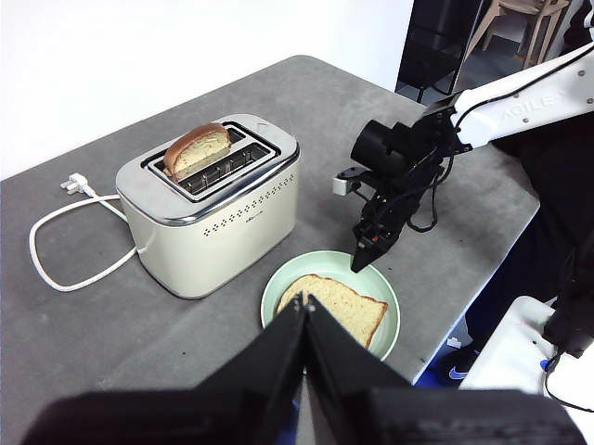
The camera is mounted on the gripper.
nearest to cam (the surface at 79,349|the surface at 89,147)	surface at 79,349
point-to-point distance the surface at 435,322–the surface at 570,153 (metres)	0.436
the surface at 435,322 distance to camera (metres)	0.633
the surface at 357,152 vs the surface at 570,153 closest	surface at 357,152
depth reading for the surface at 62,82 (metres)	0.779
